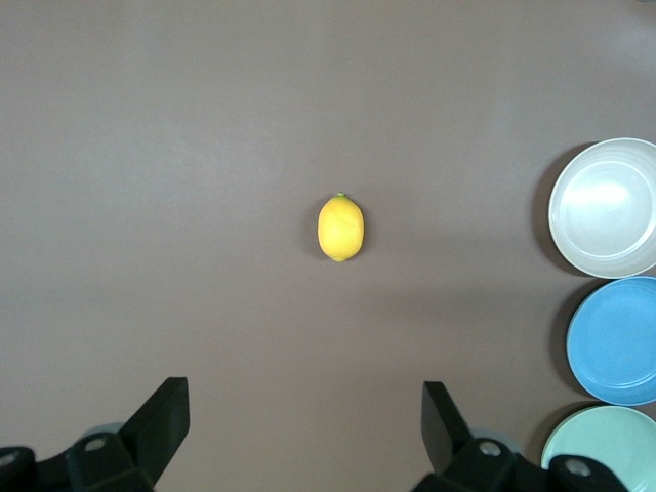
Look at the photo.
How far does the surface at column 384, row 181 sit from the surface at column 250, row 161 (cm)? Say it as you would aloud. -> Nineteen centimetres
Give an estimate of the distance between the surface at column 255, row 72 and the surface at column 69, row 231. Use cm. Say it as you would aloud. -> Thirty-five centimetres
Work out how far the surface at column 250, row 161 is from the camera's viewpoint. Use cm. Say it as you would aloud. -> Fifty-seven centimetres
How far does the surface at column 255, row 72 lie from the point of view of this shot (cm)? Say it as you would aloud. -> Fifty-five centimetres
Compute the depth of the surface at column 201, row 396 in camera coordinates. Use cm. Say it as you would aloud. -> Sixty centimetres
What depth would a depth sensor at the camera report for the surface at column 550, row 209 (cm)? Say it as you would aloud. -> Fifty-six centimetres
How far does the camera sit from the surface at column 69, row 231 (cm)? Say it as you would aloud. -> Fifty-seven centimetres
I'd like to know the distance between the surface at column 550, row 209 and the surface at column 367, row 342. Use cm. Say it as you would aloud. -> Thirty-three centimetres
